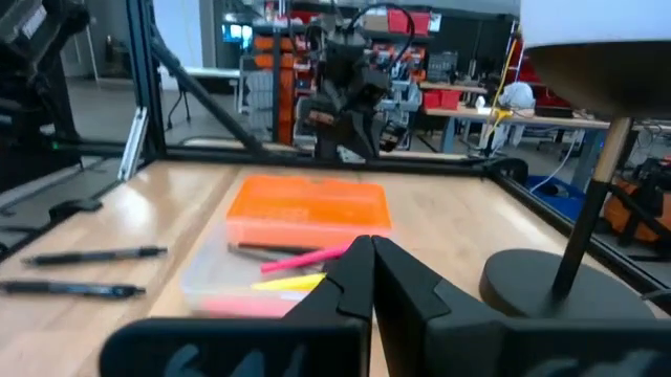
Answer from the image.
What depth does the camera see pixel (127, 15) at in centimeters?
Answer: 58.5 centimeters
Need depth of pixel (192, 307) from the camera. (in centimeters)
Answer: 31.3 centimeters
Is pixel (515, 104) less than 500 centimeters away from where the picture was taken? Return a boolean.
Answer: true
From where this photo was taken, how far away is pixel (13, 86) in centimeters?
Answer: 59.3 centimeters
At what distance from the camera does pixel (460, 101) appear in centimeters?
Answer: 244.4 centimeters
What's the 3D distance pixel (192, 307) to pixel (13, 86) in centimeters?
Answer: 59.7 centimeters
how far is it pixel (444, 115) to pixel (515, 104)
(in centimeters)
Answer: 68.2 centimeters
